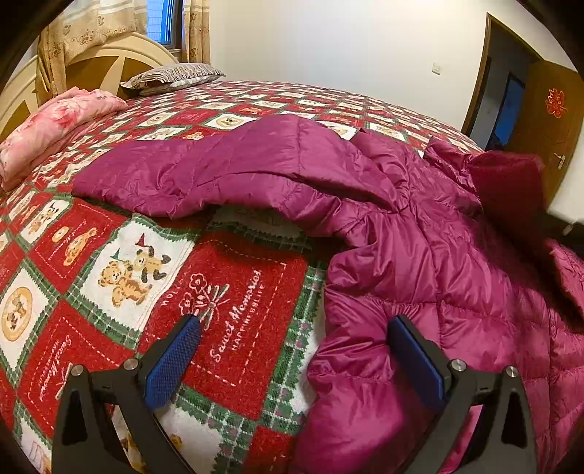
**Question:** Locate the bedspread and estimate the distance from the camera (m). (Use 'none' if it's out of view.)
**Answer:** <233, 314>, 0.108 m

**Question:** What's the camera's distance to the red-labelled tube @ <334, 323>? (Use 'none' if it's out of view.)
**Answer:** none

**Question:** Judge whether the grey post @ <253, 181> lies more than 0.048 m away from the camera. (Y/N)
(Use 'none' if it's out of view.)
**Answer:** none

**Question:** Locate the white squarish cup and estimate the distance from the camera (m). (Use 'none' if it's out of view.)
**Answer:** none

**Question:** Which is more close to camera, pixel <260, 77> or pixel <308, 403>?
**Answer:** Pixel <308, 403>

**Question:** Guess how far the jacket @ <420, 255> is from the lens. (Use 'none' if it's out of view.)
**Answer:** 0.119 m

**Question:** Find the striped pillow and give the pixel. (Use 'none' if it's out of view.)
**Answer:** <172, 75>

